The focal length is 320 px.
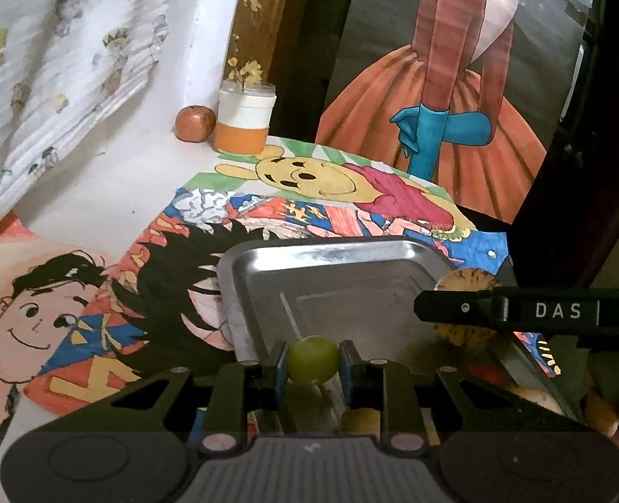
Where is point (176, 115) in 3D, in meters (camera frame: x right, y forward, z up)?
(-0.221, 0.471, 0.231)

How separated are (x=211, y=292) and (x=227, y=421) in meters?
0.15

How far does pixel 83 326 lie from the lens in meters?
0.15

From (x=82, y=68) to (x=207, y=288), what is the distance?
0.24m

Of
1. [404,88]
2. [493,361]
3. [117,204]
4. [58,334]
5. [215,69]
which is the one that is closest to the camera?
[58,334]

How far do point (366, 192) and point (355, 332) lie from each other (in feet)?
0.81

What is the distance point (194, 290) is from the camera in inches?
8.09

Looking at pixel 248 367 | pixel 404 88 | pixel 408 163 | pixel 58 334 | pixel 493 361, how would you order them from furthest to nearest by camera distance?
1. pixel 408 163
2. pixel 404 88
3. pixel 493 361
4. pixel 58 334
5. pixel 248 367

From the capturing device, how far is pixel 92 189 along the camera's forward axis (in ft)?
0.93

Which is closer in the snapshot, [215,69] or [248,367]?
[248,367]

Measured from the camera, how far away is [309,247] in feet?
0.84

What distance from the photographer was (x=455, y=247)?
1.026ft

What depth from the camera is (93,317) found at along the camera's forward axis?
6.30 inches

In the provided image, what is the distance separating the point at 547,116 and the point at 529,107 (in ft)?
0.21

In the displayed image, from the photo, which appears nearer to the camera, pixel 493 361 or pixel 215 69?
pixel 493 361

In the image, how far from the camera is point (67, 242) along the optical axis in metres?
0.21

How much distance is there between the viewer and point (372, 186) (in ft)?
1.45

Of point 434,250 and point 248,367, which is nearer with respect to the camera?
point 248,367

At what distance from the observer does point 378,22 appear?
560 millimetres

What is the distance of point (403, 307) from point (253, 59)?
44.1 centimetres

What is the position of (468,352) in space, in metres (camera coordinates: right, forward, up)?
(0.116, 0.205, -0.072)

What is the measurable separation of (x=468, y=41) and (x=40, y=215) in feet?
2.71

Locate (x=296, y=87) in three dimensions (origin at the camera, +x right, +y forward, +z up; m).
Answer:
(-0.030, 0.667, 0.376)
